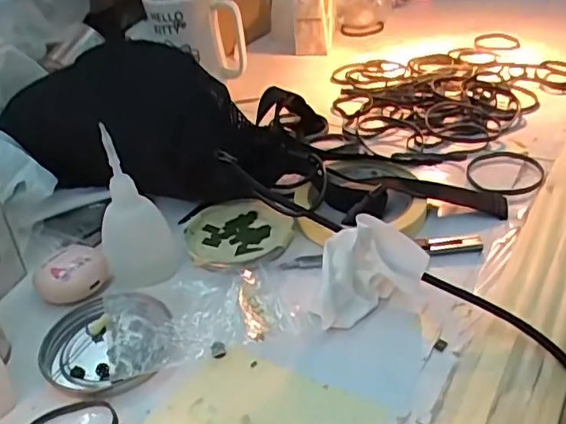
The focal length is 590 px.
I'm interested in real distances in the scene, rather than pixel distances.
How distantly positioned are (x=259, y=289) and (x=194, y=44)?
33.9 cm

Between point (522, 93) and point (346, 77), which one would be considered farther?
point (346, 77)

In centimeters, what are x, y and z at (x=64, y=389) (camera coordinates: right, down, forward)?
(-12.5, 10.1, 33.8)

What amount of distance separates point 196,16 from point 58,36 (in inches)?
5.49

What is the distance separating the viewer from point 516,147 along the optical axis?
0.520m

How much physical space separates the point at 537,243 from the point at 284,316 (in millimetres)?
182

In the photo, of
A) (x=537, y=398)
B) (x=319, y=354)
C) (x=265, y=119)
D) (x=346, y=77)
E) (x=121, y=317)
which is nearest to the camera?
(x=537, y=398)

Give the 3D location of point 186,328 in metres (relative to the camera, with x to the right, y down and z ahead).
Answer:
(-0.059, 0.072, 0.363)

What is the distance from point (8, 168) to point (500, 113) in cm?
43.5

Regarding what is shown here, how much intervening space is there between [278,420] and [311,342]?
5.5cm

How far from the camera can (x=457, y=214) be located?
1.459 ft

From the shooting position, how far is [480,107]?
563 mm

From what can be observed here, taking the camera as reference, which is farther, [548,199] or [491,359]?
[548,199]

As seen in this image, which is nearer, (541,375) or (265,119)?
(541,375)

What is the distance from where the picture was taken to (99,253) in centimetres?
41.1

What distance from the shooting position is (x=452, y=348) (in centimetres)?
33.9

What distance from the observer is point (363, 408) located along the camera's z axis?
12.38 inches

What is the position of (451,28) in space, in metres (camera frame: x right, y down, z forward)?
(0.295, -0.323, 1.042)

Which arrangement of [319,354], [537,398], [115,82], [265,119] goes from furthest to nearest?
1. [265,119]
2. [115,82]
3. [319,354]
4. [537,398]

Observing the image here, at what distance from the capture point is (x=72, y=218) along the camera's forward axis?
475mm

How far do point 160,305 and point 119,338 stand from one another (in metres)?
0.034

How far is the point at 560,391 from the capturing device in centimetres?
30.9

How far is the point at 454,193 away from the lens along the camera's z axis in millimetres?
449
